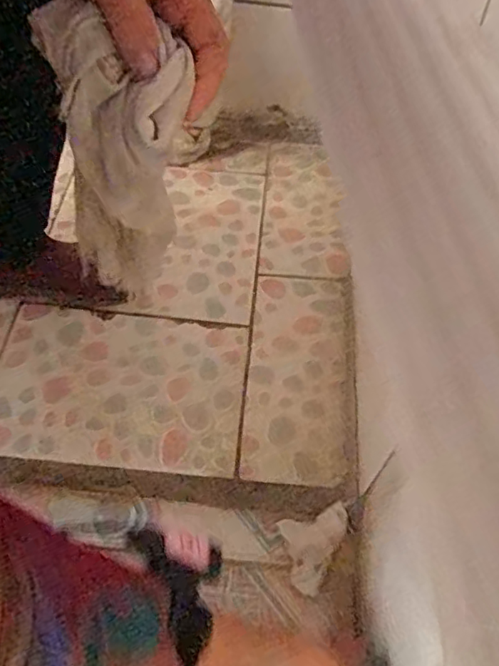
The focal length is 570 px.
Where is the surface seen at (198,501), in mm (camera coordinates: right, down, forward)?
(-54, 178, 605)

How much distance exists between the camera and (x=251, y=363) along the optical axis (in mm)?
709

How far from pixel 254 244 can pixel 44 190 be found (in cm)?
28.9

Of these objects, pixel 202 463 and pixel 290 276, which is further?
pixel 290 276

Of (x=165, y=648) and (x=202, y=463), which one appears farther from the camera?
(x=202, y=463)

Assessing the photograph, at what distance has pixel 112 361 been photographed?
0.704 meters

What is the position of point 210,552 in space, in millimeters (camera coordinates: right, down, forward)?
(-29, 165, 428)

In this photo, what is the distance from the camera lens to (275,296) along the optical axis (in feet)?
2.543

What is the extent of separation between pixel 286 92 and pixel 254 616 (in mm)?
773

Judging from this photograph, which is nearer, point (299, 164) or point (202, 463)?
point (202, 463)

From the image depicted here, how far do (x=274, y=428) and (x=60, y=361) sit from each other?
10.82 inches

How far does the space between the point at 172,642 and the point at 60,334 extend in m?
0.453

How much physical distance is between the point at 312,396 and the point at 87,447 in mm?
264

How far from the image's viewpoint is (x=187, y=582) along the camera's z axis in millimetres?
398

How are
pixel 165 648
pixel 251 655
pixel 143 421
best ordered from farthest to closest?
pixel 143 421, pixel 251 655, pixel 165 648

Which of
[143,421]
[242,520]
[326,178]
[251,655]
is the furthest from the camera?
[326,178]

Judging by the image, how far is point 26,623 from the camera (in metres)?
0.293

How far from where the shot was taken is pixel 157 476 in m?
0.619

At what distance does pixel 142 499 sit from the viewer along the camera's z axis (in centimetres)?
60.4

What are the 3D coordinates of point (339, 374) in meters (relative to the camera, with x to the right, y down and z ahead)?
(0.109, 0.051, 0.692)

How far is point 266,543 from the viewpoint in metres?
0.578

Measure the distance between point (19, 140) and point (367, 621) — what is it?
0.656 m

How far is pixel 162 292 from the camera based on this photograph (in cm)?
76.5
